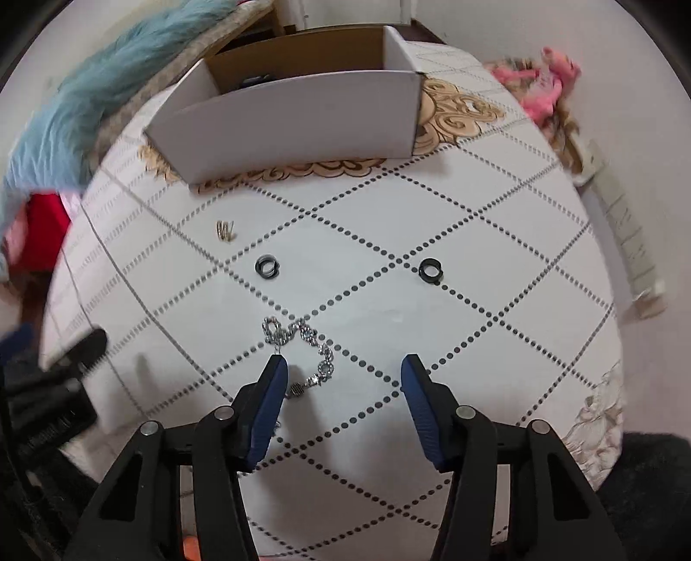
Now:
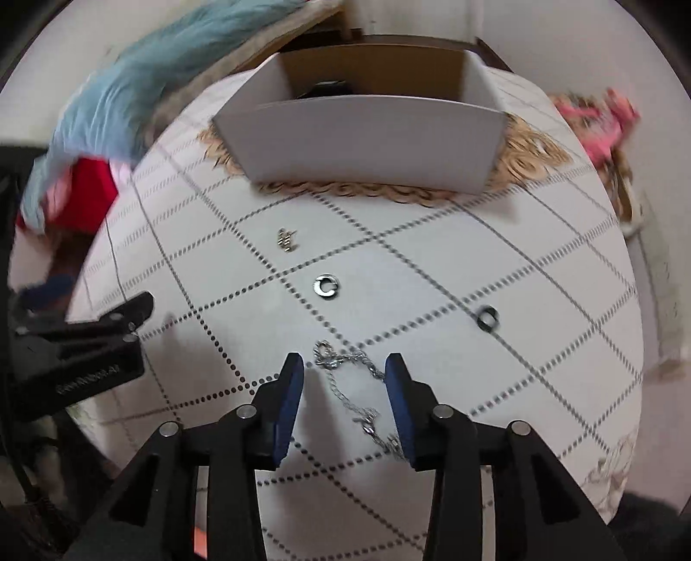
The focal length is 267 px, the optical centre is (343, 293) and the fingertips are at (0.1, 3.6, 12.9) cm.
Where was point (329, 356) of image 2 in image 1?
[278, 333]
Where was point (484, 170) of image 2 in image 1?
[409, 132]
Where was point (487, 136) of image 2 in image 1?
[404, 97]
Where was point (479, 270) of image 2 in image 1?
[416, 227]
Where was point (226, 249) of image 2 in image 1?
[173, 252]
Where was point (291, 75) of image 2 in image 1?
[217, 77]
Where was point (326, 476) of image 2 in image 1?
[307, 461]
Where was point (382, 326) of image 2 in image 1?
[326, 294]
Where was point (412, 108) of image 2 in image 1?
[328, 84]
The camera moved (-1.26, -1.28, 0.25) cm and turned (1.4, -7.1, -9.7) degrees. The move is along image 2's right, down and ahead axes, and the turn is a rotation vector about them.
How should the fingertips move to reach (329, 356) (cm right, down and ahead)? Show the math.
In image 1: (278, 333)
Lens distortion: small
Without the rotation = (278, 333) rotated by (-1.4, 7.1, 9.7) degrees = (306, 330)
Disparity in y = 330 - 356 = -26 px
Pixels from centre = 330 - 293 = 37 px
Depth = (focal length · move down - pixels from centre · move ahead) / disparity = (267 · (-1.28) - 37 · 0.25) / (-26) = (-341.76 - 9.25) / (-26) = -351.01 / (-26) = 13.5 cm
Right of the camera = (x - centre x) · depth / focal length = (329 - 343) · 13.5 / 267 = -0.7 cm
Down from the camera = (y - centre y) · depth / focal length = (356 - 293) · 13.5 / 267 = 3.2 cm
Offset = (right, down, depth) - fingertips = (-0.7, 3.2, 13.5) - (0.1, 3.6, 12.9) = (-0.8, -0.4, 0.6) cm
Would the fingertips close on that exact spot? maybe
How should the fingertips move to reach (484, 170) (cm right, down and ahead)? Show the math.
In image 1: (409, 132)
Lens distortion: too large to triangulate
Estimated depth ≈ 13.9 cm
Right of the camera ≈ 8.9 cm
Down from the camera ≈ -7.8 cm
Offset = (right, down, depth) - fingertips = (8.9, -7.8, 13.9) - (0.1, 3.6, 12.9) = (8.8, -11.4, 1.0) cm
Would the fingertips close on that exact spot? no
